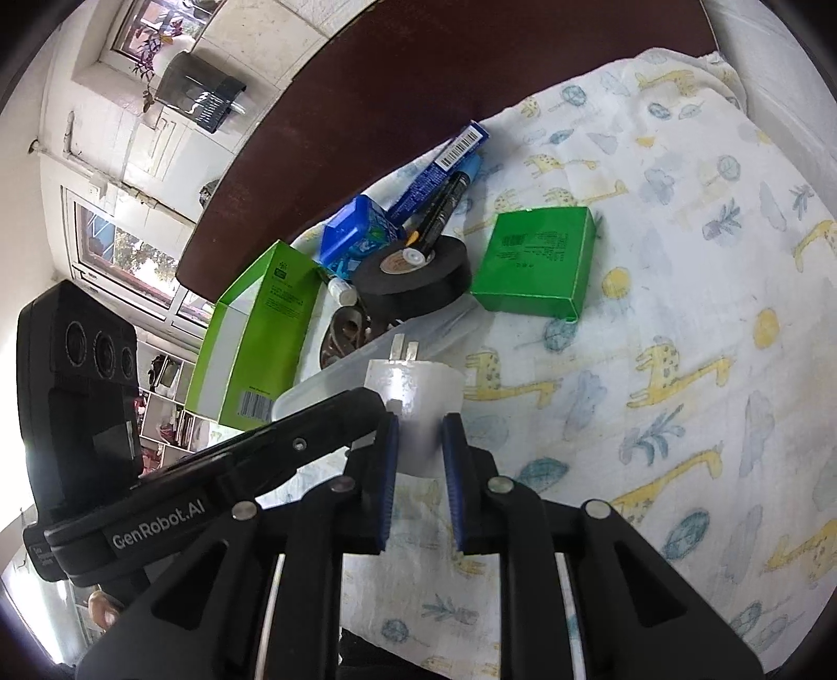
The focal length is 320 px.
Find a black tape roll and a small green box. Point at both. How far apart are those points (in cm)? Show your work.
Black tape roll: at (428, 289), depth ≈ 17.4 cm
Small green box: at (539, 256), depth ≈ 15.2 cm
Gap across the image ≈ 5.8 cm
Depth gap = 17.4 - 15.2 = 2.2 cm
Total distance = √(gap across the image² + depth gap²) = √(5.8² + 2.2²) = 6.2 cm
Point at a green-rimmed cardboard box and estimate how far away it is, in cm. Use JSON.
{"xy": [251, 348], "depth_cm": 28.0}
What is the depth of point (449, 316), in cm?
18.4
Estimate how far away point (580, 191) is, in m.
0.170
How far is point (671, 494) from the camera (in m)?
0.087
